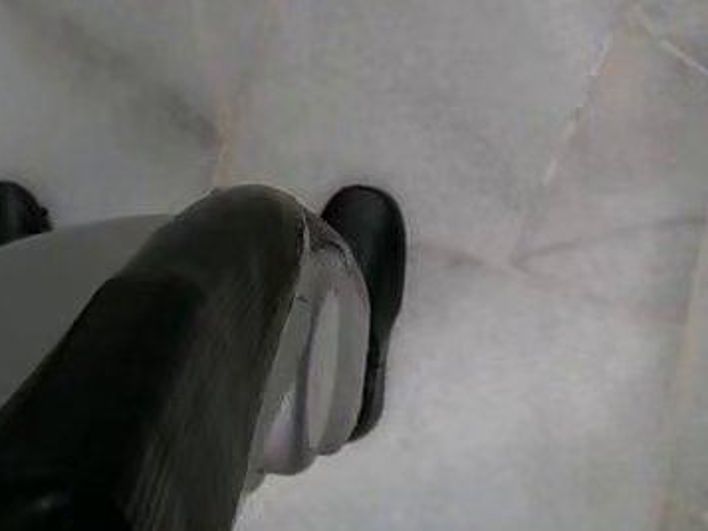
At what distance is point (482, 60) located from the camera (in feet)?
2.018

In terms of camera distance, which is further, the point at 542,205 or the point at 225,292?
the point at 542,205

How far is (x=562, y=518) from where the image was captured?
65.3 cm

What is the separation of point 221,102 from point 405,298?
8.50 inches

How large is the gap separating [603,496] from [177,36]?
1.652 ft

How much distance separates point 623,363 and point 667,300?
0.061 metres

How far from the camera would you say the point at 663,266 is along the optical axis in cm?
61.4

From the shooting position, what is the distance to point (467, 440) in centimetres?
65.2

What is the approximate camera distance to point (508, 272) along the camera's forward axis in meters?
0.630

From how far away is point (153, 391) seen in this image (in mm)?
65

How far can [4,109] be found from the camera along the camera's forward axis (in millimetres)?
666

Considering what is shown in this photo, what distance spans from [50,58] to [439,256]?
1.159 feet

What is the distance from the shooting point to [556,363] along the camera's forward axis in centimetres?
63.4

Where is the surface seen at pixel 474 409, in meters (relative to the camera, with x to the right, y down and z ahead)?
(0.098, 0.114, 0.647)

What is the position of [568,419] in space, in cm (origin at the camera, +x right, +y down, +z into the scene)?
(17.1, 12.2, 63.8)

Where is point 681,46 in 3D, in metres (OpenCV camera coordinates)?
(0.255, -0.170, 0.594)

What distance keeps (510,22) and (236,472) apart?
0.581 m

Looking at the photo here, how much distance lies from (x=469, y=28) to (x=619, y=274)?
0.228m

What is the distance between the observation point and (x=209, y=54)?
0.642m

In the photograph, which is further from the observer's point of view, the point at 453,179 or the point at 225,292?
the point at 453,179

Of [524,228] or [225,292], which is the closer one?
[225,292]
